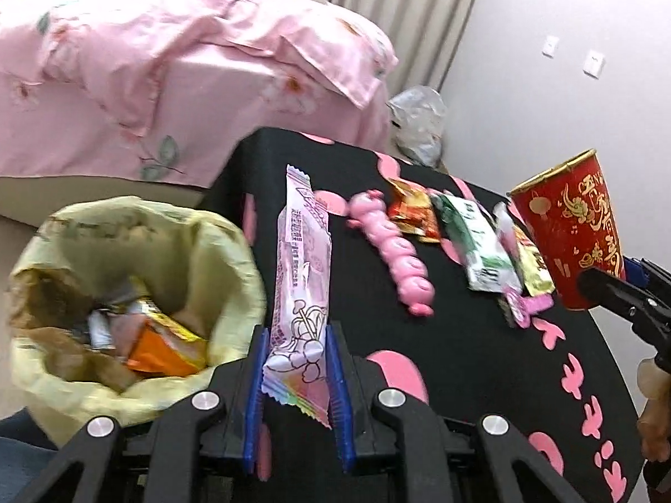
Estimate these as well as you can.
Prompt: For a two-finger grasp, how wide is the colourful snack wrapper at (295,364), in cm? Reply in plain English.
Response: I'd estimate 2.0 cm.

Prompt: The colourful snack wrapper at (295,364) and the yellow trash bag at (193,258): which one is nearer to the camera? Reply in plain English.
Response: It looks like the colourful snack wrapper is nearer.

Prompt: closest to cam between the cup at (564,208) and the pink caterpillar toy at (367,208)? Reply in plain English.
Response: The cup is nearer the lens.

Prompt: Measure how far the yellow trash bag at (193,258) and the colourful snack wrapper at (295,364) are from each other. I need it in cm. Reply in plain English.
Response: Straight line: 23.5 cm.

